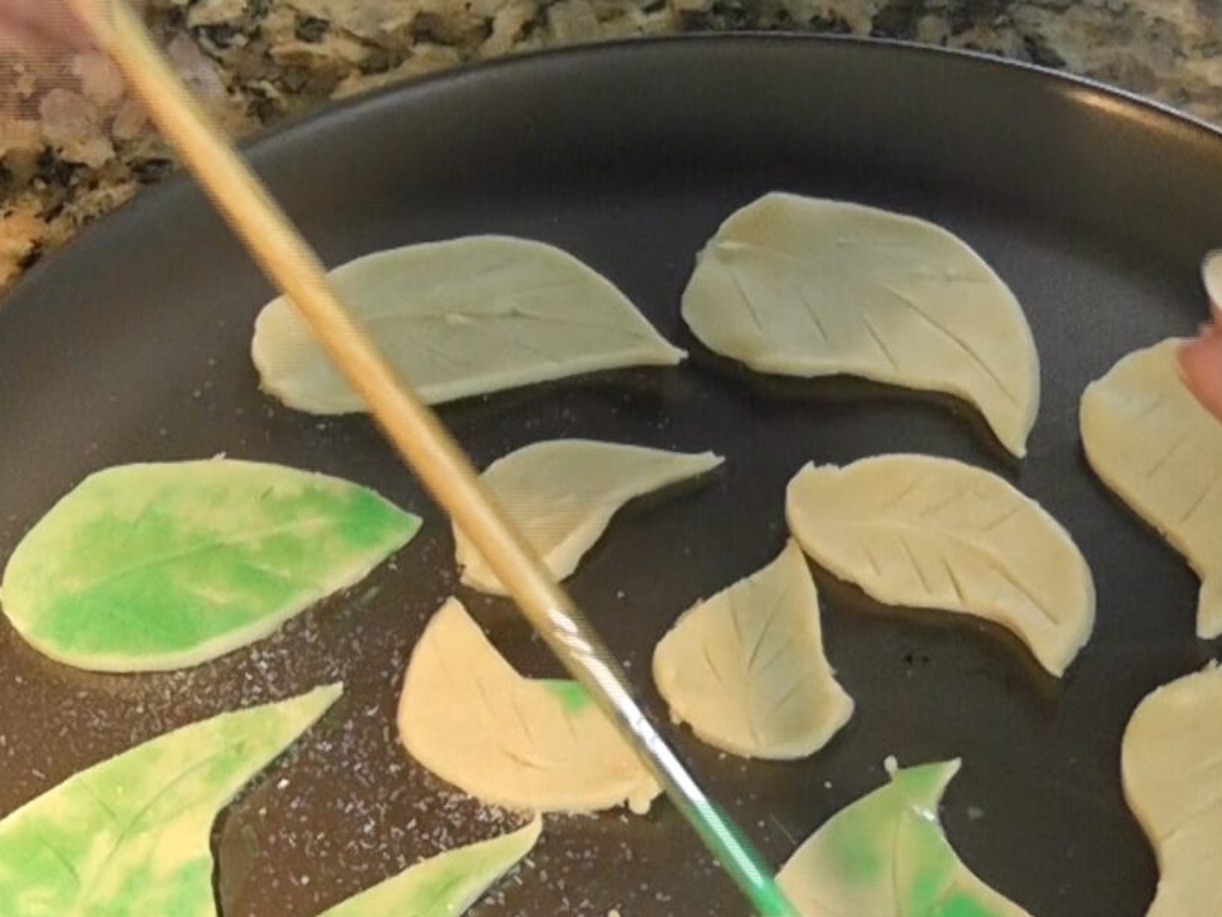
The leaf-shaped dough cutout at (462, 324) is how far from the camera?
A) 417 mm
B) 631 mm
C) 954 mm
A
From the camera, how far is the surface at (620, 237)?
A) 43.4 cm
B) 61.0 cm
A
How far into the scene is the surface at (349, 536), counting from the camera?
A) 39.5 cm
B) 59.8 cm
A
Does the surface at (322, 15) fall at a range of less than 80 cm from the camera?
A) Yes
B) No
A
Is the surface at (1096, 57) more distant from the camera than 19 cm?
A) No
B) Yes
B
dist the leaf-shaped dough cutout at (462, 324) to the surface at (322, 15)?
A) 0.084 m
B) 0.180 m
A
